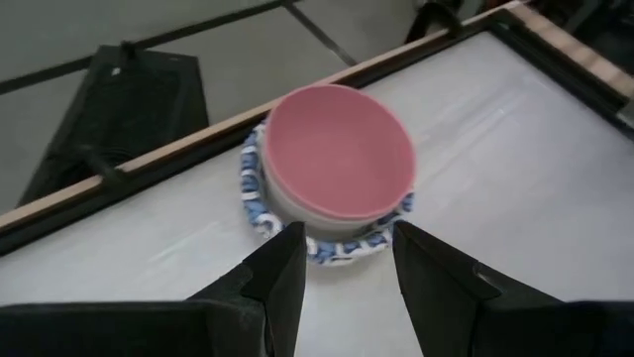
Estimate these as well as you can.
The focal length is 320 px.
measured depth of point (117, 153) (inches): 25.6
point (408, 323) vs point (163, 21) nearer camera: point (408, 323)
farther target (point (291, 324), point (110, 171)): point (110, 171)
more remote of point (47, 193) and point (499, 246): point (47, 193)
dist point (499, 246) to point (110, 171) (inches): 18.1
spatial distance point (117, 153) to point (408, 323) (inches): 24.8
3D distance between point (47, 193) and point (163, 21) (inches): 54.4
